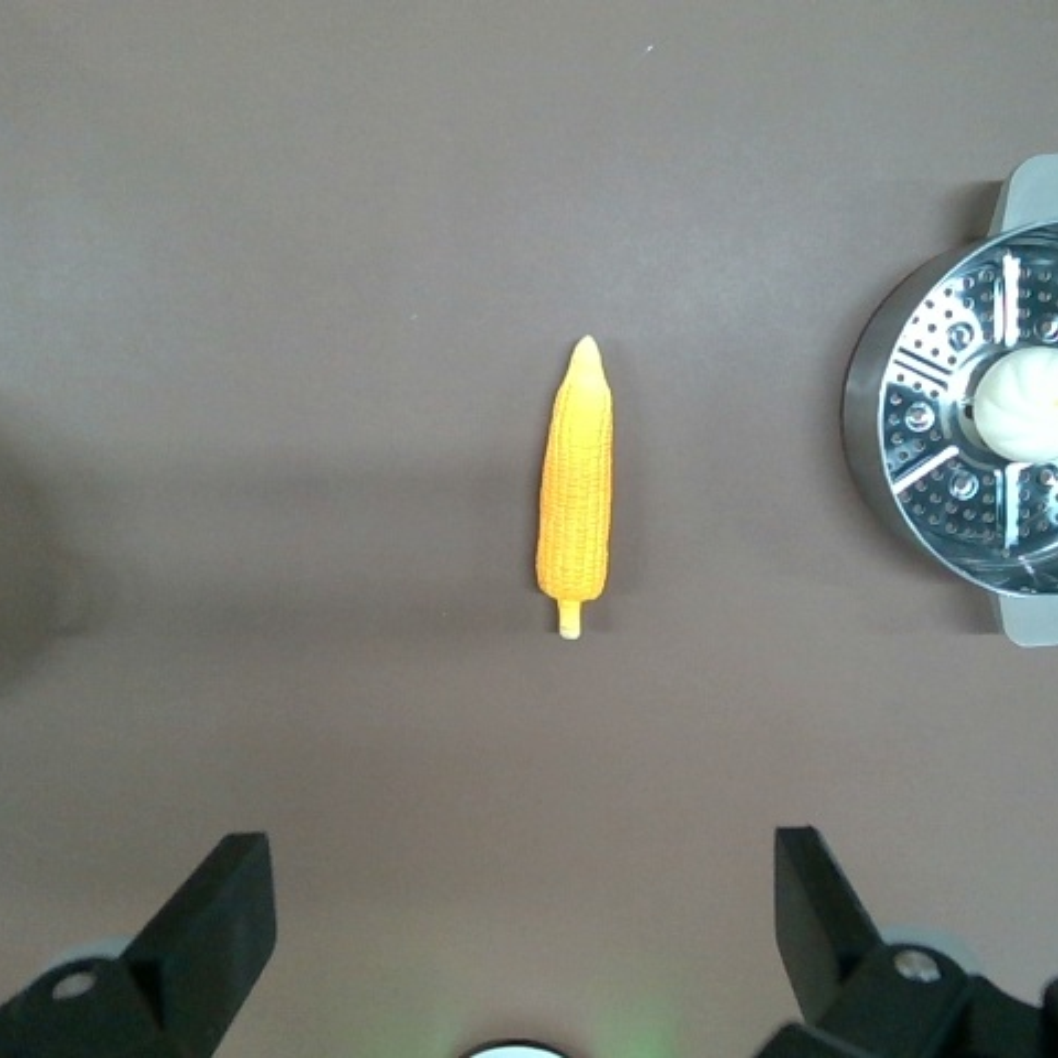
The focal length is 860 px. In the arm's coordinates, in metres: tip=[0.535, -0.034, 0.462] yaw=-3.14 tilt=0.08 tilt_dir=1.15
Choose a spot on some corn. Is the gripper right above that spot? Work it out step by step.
Corn: pixel (578, 521)
Spot straight below the gripper: (580, 503)
Error right in the image ≈ -0.001 m
Error up in the image ≈ -0.012 m
Image right, in the arm's axes = (cos(yaw), sin(yaw)) = (cos(-3.14), sin(-3.14)) = (-1.000, -0.002)
Image up, in the arm's axes = (-sin(yaw), cos(yaw)) = (0.002, -1.000)
Move = error right * image right + error up * image up = -0.001 * (-1.000, -0.002) + (-0.012) * (0.002, -1.000) = (0.001, 0.012) m
Goal = tip + move = (0.535, -0.034) + (0.001, 0.012) = (0.536, -0.022) m
Distance to move = sqrt(0.001^2 + 0.012^2) = 0.012 m
Lined up (within 0.02 m)? 0.012 < 0.02, so yes
